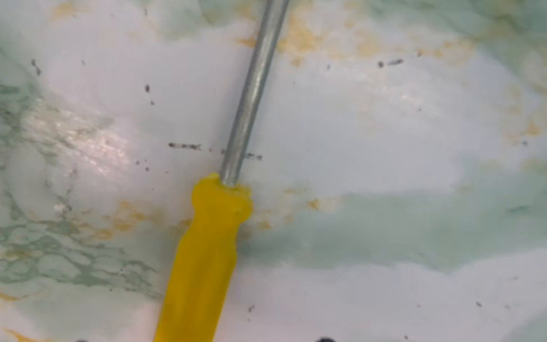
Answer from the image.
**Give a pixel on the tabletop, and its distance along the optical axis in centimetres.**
(480, 197), 12.2 centimetres

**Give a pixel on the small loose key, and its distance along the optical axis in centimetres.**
This image doesn't seem to have a small loose key in it.

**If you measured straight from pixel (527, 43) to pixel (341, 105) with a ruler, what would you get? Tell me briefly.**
About 4.6 centimetres apart.

